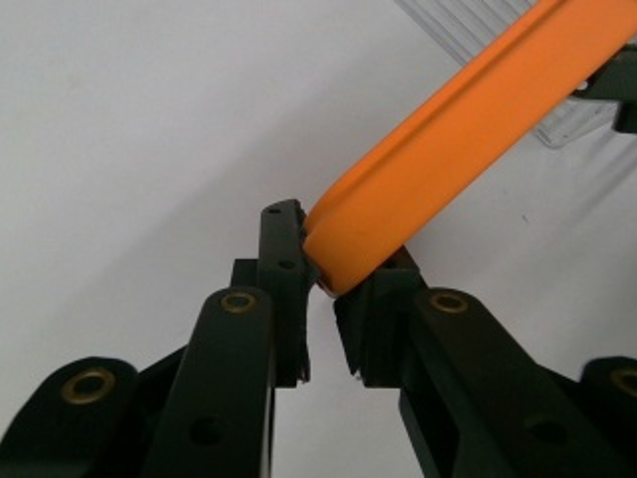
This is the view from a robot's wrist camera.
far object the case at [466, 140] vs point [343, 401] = point [343, 401]
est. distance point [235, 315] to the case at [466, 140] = 6 centimetres
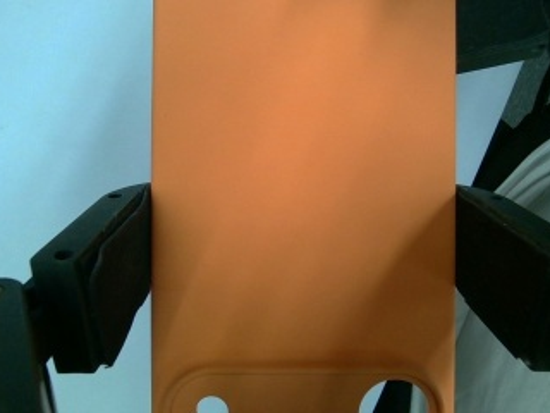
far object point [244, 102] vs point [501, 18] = point [501, 18]
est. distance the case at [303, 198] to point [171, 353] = 5 centimetres
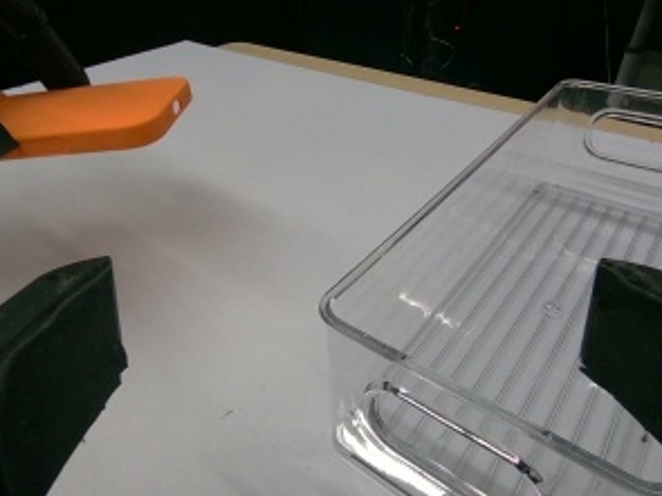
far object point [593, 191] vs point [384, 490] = point [593, 191]
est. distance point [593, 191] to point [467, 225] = 14 centimetres
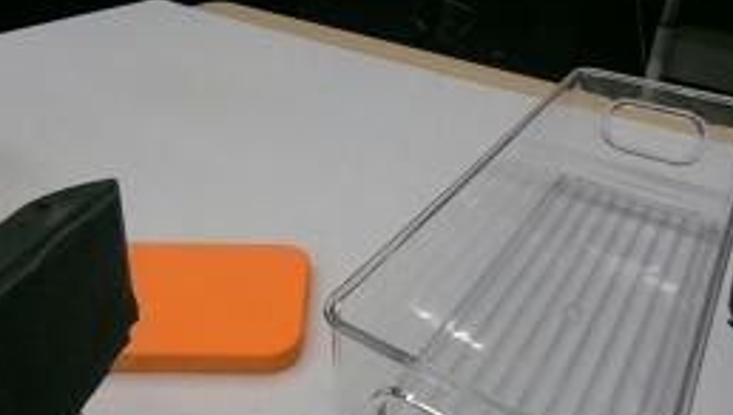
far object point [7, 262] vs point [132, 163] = point [132, 163]
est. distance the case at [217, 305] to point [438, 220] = 11 centimetres
